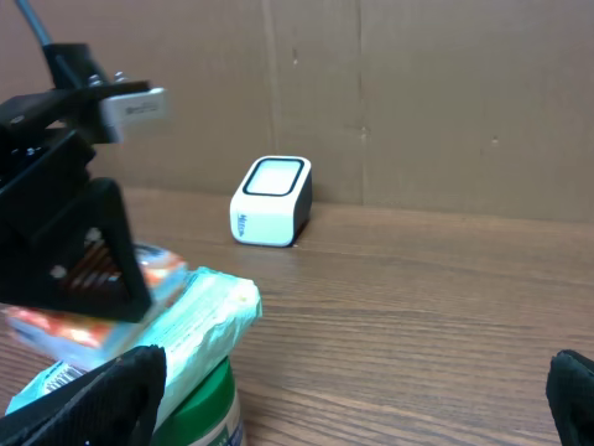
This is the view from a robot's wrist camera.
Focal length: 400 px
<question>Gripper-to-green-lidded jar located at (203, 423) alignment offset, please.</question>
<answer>82 mm to the left, 113 mm down.</answer>
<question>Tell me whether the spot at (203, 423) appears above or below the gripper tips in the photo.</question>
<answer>Below.</answer>
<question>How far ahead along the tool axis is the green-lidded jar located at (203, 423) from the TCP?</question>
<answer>Around 75 mm.</answer>
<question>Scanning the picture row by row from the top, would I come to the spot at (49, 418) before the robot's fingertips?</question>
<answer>No.</answer>
